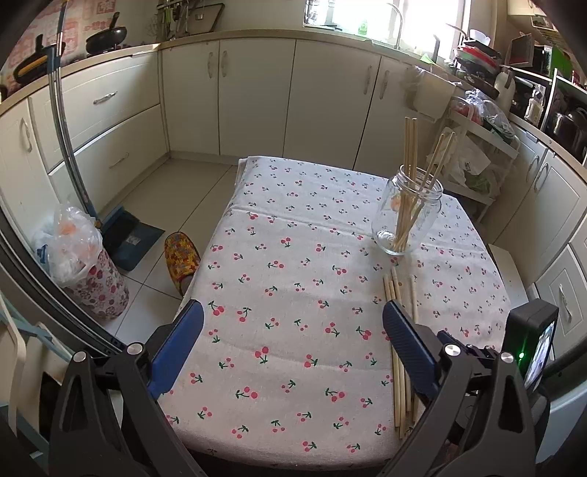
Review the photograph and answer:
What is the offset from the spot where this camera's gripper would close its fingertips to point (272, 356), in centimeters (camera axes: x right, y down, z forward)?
(-1.9, 7.8, 6.6)

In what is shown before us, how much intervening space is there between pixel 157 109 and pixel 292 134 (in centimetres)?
80.5

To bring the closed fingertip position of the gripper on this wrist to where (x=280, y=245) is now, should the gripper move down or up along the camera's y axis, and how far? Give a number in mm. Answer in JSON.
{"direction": "up", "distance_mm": 26}

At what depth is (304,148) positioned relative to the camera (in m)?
1.089

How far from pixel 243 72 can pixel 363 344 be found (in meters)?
1.140

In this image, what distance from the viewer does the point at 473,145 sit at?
647mm

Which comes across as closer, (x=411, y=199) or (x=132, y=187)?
(x=411, y=199)

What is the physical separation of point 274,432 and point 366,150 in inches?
44.48

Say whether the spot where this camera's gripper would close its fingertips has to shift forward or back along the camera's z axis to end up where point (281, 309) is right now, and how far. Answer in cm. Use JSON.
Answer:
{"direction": "forward", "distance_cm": 10.4}

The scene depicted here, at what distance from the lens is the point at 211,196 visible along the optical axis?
1051 mm

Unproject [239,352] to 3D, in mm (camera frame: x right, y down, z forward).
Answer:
(-51, 109, 194)

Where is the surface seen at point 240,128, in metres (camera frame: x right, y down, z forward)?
(-0.269, -0.577, 1.070)

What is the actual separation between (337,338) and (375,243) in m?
0.167

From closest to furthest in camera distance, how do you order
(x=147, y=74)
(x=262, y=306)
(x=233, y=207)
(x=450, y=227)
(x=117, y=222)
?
(x=262, y=306) → (x=233, y=207) → (x=450, y=227) → (x=117, y=222) → (x=147, y=74)

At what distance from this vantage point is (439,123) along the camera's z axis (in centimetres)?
76.0

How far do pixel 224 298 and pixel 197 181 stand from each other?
106.1 cm

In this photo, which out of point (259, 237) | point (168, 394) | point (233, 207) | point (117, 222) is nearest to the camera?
point (168, 394)

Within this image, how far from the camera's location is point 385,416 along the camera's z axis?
0.506 ft

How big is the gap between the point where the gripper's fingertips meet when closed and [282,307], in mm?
114

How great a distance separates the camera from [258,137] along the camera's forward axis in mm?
1092

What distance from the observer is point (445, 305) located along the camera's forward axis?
0.839ft

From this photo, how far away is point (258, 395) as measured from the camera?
165 mm

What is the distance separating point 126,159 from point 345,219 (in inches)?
44.76

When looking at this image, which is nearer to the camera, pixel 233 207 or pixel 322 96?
pixel 233 207

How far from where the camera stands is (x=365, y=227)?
351mm

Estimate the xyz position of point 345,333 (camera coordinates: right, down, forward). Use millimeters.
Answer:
(57, 101, 223)

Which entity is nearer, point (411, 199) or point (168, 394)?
point (168, 394)
